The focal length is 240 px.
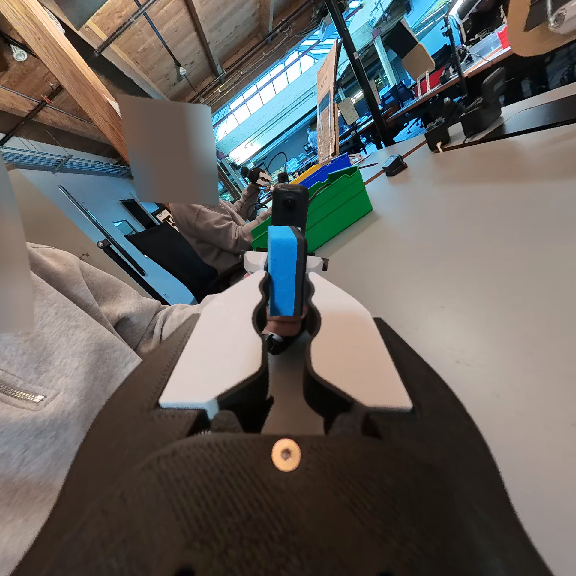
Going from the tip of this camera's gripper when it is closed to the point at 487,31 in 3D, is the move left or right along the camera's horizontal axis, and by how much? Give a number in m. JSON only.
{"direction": "right", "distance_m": 1.650}

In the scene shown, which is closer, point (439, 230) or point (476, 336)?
point (476, 336)

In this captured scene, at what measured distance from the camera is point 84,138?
3899mm

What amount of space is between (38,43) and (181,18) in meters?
3.052

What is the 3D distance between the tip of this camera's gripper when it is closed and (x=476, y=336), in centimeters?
15.5

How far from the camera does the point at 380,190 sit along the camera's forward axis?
646 mm

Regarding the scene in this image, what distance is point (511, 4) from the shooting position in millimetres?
260

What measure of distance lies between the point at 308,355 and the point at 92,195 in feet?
17.301

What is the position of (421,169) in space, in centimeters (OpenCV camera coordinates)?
(32.2, -28.4, 58.2)

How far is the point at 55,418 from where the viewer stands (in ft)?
0.734

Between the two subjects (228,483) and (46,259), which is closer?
(228,483)

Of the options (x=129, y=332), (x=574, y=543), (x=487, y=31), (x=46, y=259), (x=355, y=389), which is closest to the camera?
(x=355, y=389)

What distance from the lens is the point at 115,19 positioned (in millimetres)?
2834

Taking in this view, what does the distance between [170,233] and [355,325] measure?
4.927ft

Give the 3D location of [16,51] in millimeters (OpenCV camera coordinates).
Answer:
(-2643, -2301, 2354)

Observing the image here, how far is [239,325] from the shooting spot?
0.295ft

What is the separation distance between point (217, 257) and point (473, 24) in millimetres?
2889

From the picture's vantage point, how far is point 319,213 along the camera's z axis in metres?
0.524

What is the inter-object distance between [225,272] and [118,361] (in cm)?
85.0

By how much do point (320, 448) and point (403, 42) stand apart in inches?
120.82

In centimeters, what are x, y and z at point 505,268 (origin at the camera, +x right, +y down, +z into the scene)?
(19.6, -1.7, 21.7)

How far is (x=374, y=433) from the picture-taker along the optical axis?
0.062m

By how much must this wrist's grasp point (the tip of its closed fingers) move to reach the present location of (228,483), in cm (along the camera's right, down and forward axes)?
(-1.1, 4.4, -9.9)

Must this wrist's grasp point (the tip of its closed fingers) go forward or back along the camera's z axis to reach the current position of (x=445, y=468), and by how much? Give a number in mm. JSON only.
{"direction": "back", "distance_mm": 93}

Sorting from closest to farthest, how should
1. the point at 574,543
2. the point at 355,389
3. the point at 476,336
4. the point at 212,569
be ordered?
the point at 212,569 < the point at 355,389 < the point at 574,543 < the point at 476,336

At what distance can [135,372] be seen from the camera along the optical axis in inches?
2.80

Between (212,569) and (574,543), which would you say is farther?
(574,543)
